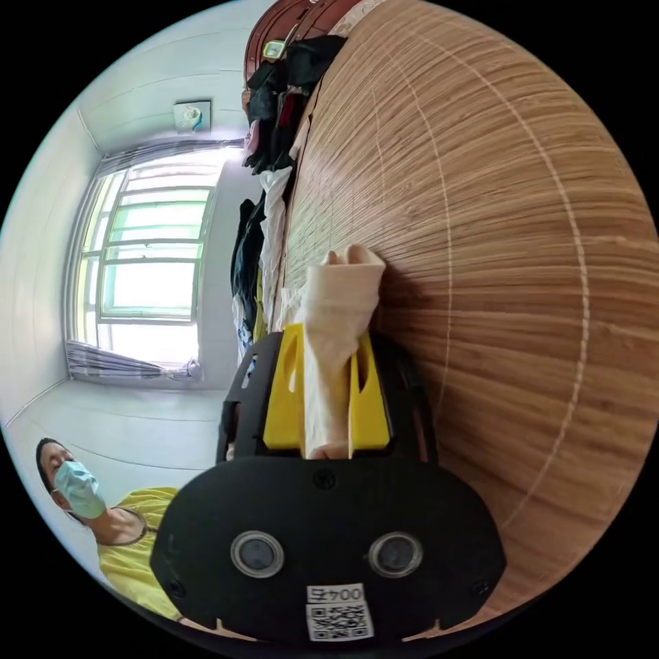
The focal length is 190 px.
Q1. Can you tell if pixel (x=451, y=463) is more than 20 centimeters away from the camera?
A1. Nope.

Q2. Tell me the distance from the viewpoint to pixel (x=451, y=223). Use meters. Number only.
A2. 0.077

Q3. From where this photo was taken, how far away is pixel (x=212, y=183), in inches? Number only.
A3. 63.1

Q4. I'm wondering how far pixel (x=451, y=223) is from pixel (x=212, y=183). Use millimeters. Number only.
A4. 2740

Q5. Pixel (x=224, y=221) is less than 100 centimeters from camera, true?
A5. Nope.

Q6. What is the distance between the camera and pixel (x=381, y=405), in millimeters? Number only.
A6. 72

